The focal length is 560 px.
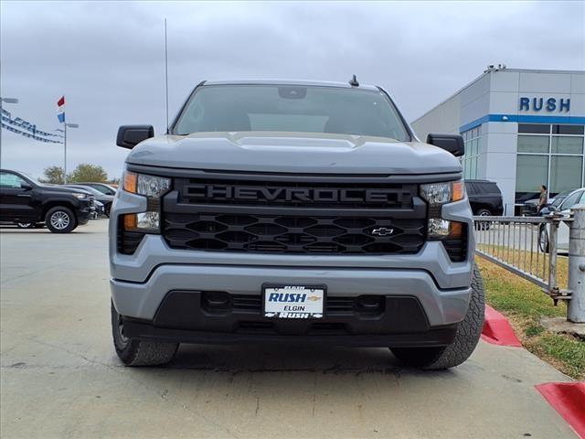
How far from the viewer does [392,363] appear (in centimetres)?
384

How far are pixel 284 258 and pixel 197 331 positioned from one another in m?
0.57

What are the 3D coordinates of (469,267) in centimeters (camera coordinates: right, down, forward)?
(91, 25, 289)

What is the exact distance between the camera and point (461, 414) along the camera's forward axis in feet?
9.91

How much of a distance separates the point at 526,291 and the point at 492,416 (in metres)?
3.58

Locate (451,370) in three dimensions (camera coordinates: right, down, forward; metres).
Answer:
(1.05, 1.00, 3.73)

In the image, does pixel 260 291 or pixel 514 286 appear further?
pixel 514 286

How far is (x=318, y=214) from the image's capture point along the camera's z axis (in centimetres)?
277

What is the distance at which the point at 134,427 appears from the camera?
9.16ft

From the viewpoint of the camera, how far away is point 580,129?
26.7 meters

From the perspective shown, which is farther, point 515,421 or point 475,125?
point 475,125

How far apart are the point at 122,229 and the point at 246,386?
1.21 meters

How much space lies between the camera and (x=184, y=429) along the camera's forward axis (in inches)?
109

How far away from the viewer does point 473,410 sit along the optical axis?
3086 millimetres

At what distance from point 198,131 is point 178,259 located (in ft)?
4.52

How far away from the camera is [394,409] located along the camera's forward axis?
3.06 meters

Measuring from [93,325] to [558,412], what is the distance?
355 centimetres

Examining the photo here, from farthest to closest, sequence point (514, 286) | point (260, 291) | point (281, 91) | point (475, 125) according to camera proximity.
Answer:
point (475, 125), point (514, 286), point (281, 91), point (260, 291)

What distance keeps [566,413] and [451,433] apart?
77 cm

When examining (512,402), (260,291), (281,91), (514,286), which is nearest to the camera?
(260,291)

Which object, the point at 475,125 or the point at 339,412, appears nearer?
the point at 339,412

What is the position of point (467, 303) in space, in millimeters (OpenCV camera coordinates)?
(903, 432, 2906)

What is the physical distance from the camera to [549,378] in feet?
11.7
